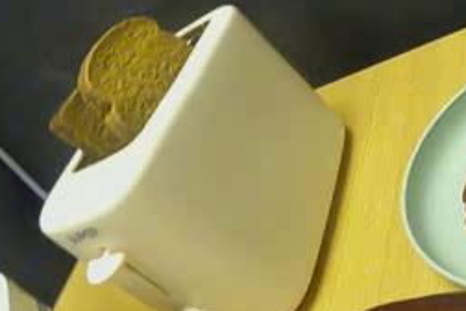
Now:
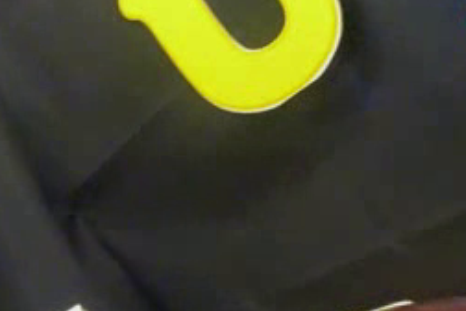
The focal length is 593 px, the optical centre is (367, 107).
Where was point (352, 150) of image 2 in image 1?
out of view
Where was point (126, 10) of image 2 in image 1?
out of view
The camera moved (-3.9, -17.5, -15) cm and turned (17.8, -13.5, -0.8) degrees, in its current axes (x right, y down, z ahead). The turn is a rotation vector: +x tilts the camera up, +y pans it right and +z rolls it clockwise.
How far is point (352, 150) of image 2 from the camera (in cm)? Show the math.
Same point in image 1: out of view, so can't triangulate
Depth by eye ≈ 74.7 cm
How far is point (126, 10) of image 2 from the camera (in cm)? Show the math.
Same point in image 1: out of view, so can't triangulate
Depth by eye ≈ 79.7 cm
